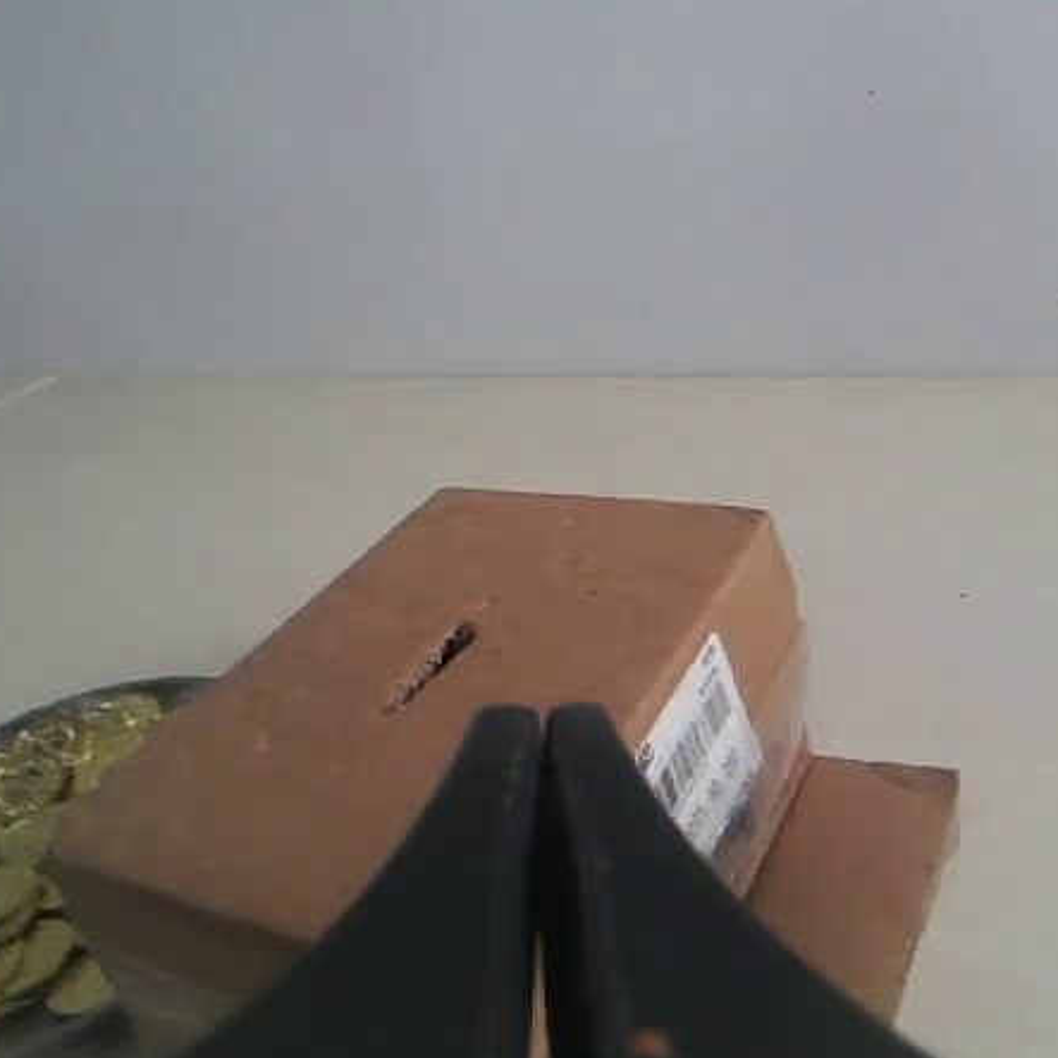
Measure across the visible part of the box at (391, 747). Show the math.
Real size ≈ 22.8 cm
Edges: (59, 841), (804, 632)
Size in the image = sqrt((804 - 59)^2 + (841 - 632)^2) = 774 px
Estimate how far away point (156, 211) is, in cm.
90.4
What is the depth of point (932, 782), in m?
0.399
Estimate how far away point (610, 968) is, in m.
0.073
